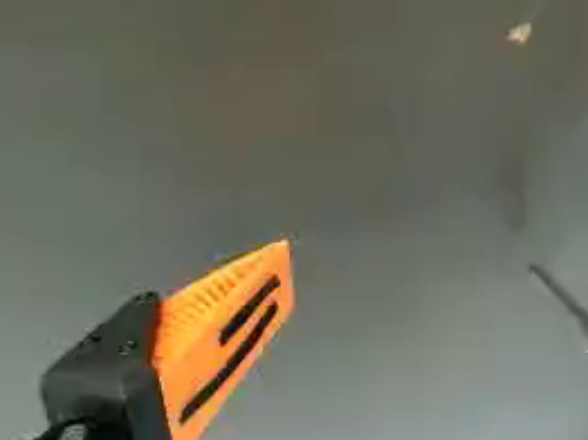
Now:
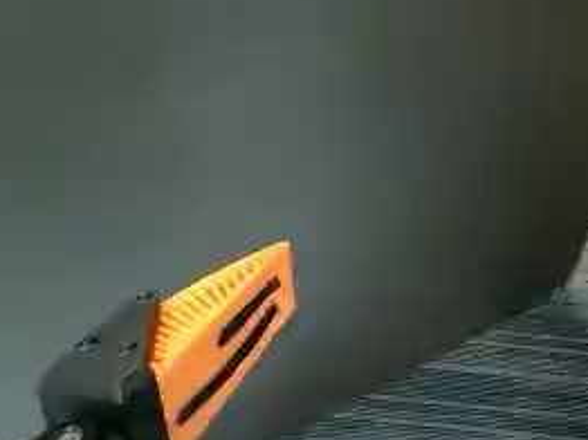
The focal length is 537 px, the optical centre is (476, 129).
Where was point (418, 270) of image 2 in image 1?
hidden
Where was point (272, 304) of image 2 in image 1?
on the gripper
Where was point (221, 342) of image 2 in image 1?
on the gripper
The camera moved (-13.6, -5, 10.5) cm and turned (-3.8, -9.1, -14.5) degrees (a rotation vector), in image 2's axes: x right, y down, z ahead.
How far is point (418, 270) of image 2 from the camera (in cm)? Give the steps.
Match in image 1: hidden, so can't triangulate
Depth ~ 74.8 cm
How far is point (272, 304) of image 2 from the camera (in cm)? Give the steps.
Match in image 1: it moves with the camera, so can't triangulate
Depth ~ 17.3 cm
